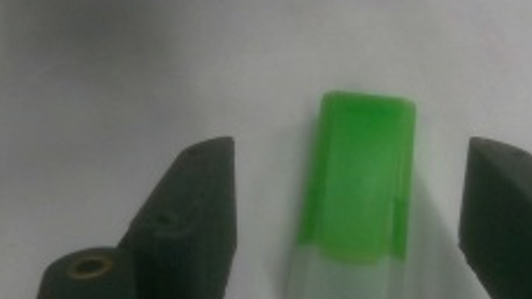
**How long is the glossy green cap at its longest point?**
Around 4.3 cm, longest side.

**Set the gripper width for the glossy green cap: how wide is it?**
Looks like 2.4 cm.

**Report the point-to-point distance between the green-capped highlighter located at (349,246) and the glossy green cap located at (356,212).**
roughly 0.9 cm

